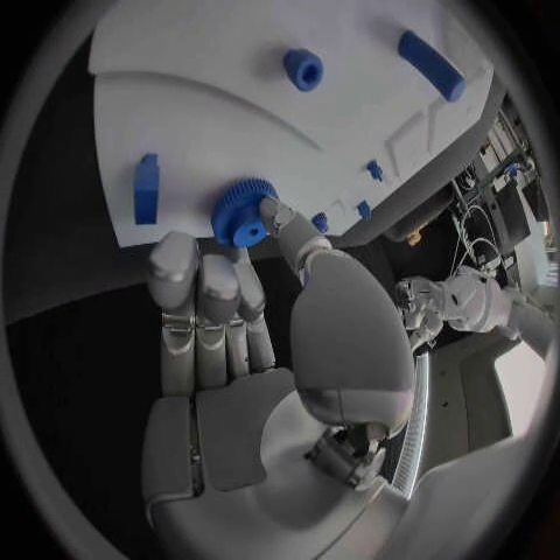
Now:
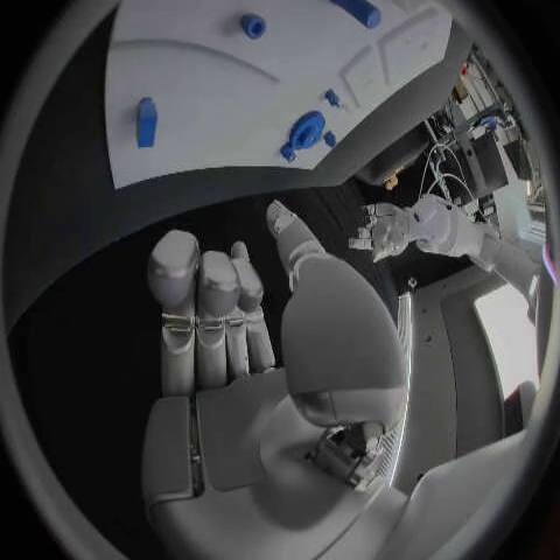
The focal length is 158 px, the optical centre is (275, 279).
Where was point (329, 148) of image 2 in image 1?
[361, 217]
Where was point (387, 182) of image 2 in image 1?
[410, 238]
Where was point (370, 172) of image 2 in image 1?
[395, 230]
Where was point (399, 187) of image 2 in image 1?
[422, 242]
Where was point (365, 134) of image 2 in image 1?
[397, 200]
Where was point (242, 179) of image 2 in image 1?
[267, 245]
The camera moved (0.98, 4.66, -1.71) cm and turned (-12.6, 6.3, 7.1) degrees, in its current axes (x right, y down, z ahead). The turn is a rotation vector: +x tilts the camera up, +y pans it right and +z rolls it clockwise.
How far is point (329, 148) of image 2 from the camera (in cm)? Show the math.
In image 1: (361, 217)
Lens distortion: too large to triangulate
Estimated depth ≈ 29.7 cm
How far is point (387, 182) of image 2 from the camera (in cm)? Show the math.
In image 1: (410, 238)
Lens distortion: too large to triangulate
Estimated depth ≈ 151.9 cm
